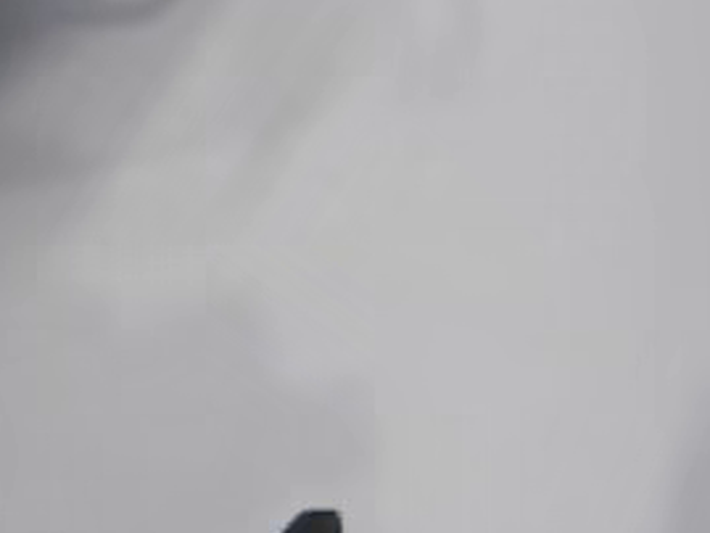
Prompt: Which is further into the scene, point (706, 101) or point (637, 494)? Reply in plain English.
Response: Between point (706, 101) and point (637, 494), the more distant from the lens is point (706, 101).

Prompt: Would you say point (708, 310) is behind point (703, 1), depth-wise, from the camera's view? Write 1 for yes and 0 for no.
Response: 0

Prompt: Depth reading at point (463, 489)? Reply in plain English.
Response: Point (463, 489) has a depth from the camera of 0.381 m.

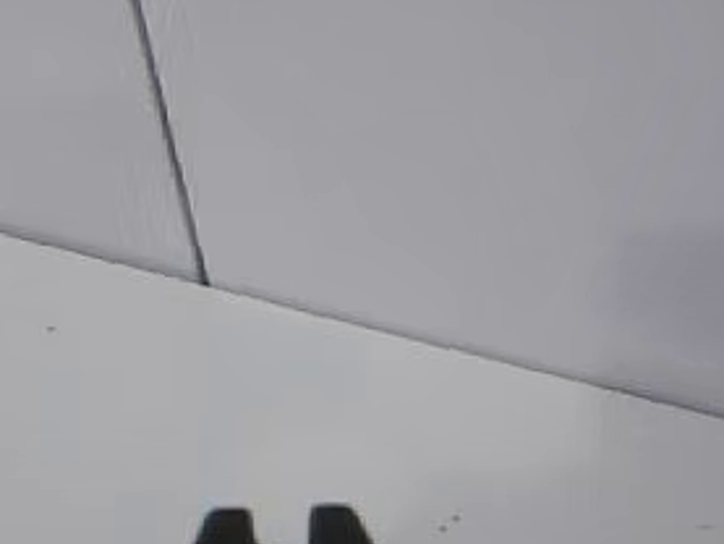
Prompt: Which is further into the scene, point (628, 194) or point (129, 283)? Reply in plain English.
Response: Between point (628, 194) and point (129, 283), the more distant from the lens is point (129, 283).

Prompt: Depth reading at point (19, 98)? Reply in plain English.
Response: Point (19, 98) has a depth from the camera of 0.437 m.

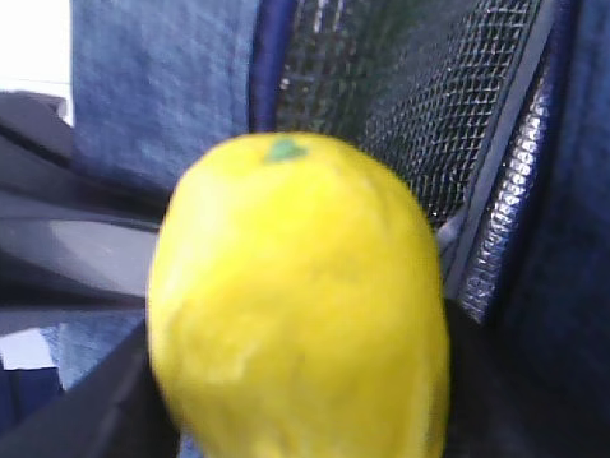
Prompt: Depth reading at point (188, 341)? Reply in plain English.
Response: Point (188, 341) has a depth from the camera of 0.088 m.

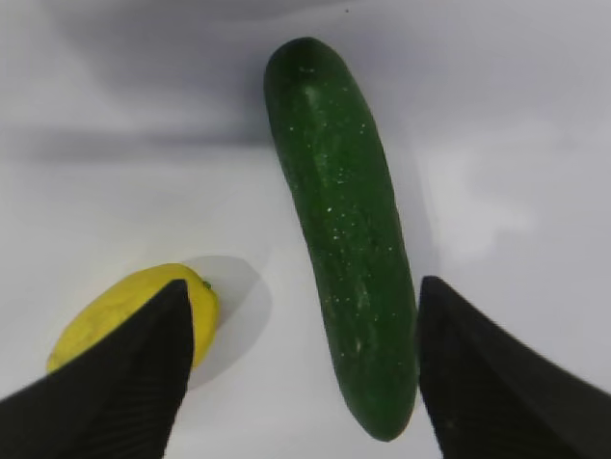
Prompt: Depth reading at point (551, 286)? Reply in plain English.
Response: Point (551, 286) has a depth from the camera of 0.256 m.

